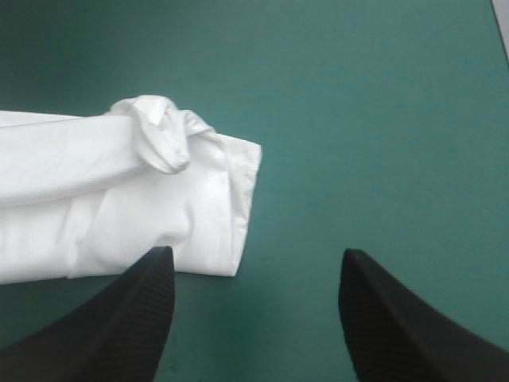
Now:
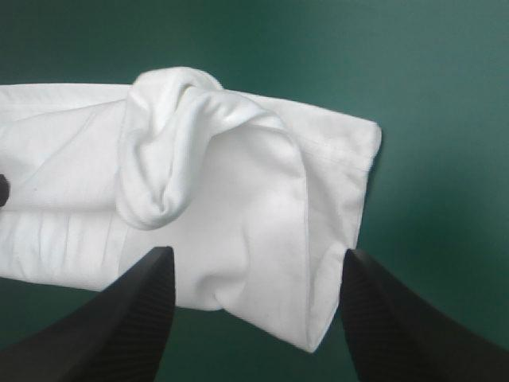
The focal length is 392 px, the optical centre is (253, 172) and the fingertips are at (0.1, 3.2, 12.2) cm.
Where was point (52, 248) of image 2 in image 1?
out of view
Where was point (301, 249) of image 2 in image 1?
[227, 212]
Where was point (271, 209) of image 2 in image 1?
[206, 190]
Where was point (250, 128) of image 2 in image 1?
[200, 138]
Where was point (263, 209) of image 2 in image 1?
[200, 191]
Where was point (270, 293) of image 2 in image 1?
[205, 242]
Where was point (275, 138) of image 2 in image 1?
[212, 145]
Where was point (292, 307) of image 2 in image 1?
[221, 248]
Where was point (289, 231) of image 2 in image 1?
[218, 202]
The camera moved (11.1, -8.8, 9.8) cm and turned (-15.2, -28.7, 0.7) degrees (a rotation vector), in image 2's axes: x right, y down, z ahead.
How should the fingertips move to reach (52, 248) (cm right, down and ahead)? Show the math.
Match in image 1: out of view, so can't triangulate
Depth by eye ≈ 27.8 cm
Right of the camera ≈ -14.1 cm
Down from the camera ≈ 5.3 cm
Offset = (right, down, depth) - fingertips = (-14.1, 5.3, 27.8) - (0.1, 3.2, 12.2) = (-14.2, 2.1, 15.6) cm
Between the fingers? no
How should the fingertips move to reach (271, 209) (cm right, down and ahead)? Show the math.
Match in image 1: (206, 190)
Lens distortion: small
With the camera's turn undone = (206, 190) rotated by (15.2, 28.7, -0.7) degrees = (413, 79)
Disparity in x = 413 - 271 = 142 px
Pixels from centre = 413 - 253 = 160 px
Depth = (focal length × move right - pixels from centre × move ahead) / disparity = (392 × 11.1 - 160 × 9.8) / 142 = (4351.2 - 1568) / 142 = 2783.2 / 142 = 19.6 cm
Right of the camera = (x - centre x) × depth / focal length = (271 - 253) × 19.6 / 392 = 0.9 cm
Down from the camera = (y - centre y) × depth / focal length = (209 - 172) × 19.6 / 392 = 1.9 cm
Offset = (right, down, depth) - fingertips = (0.9, 1.9, 19.6) - (0.1, 3.2, 12.2) = (0.8, -1.3, 7.4) cm
Between the fingers? no
